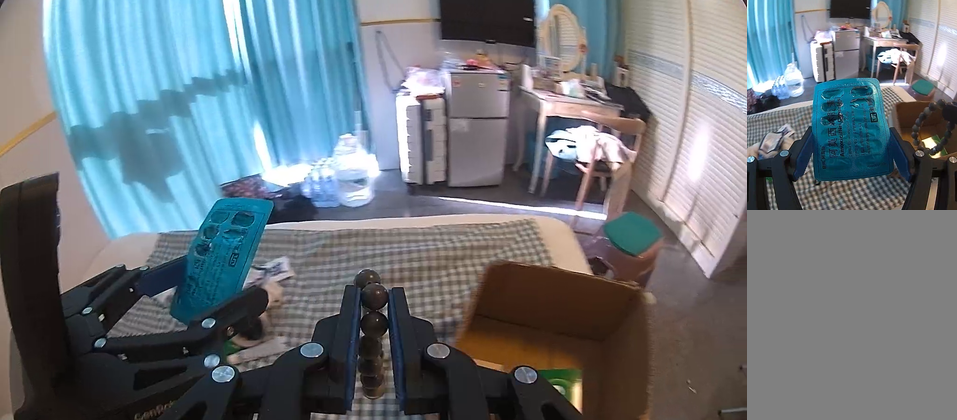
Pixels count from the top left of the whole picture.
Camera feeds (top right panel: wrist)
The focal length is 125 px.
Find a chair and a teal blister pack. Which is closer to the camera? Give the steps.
Chair: pixel (903, 59), depth ≈ 160.9 cm
Teal blister pack: pixel (849, 128), depth ≈ 10.0 cm
Compare the depths: 10.0 < 160.9
Closer to the camera: teal blister pack
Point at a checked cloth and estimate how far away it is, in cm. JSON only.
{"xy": [836, 201], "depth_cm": 27.0}
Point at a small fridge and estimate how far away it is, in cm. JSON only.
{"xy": [846, 53], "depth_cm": 174.8}
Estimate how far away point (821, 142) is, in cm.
9.4
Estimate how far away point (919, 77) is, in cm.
227.4
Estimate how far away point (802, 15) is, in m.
1.495
